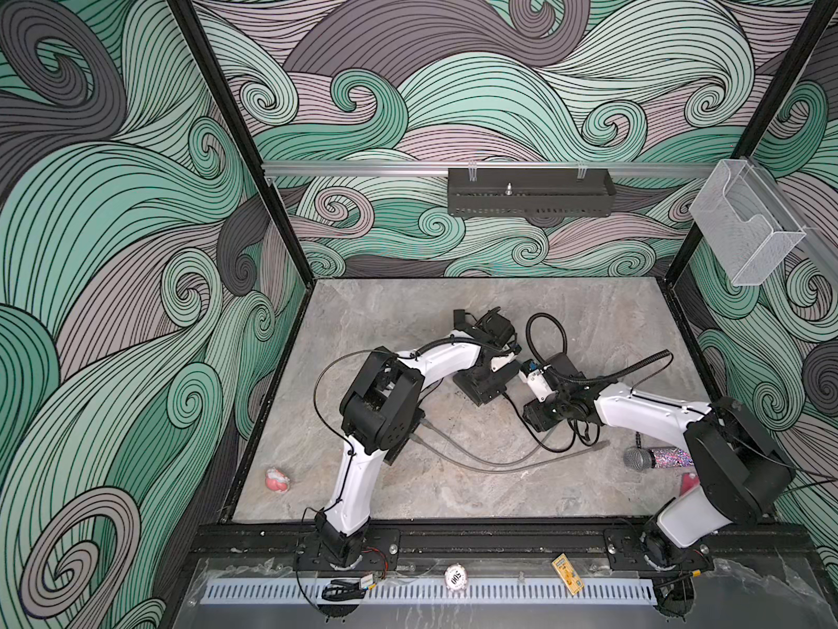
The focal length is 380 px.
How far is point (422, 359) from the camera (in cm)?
59.3
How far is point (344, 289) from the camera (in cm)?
122.8
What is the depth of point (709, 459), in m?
0.452
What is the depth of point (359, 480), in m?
0.587
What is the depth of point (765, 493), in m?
0.444
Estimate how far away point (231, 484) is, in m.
0.875
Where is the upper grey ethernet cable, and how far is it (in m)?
(460, 446), 0.886 m
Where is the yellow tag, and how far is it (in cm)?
(575, 583), 70.1 cm
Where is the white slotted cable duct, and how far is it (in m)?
(464, 591), 0.706 m
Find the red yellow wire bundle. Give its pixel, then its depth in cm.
(386, 567), 71.9 cm
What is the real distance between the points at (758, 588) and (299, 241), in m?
1.377
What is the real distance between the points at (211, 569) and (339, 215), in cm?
87.1
